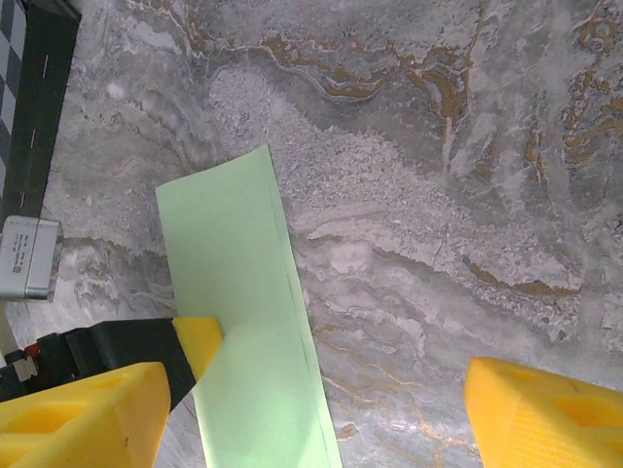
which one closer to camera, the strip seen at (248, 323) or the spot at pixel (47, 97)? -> The strip seen at (248, 323).
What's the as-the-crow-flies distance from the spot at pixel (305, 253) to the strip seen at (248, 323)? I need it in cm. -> About 6.5 cm.
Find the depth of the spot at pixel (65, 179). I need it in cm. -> About 41.1 cm.
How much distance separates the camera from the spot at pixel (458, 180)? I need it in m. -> About 0.153 m.
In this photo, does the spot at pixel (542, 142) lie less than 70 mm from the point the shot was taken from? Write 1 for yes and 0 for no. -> 0
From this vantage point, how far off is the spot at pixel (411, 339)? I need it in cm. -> About 16.9 cm.
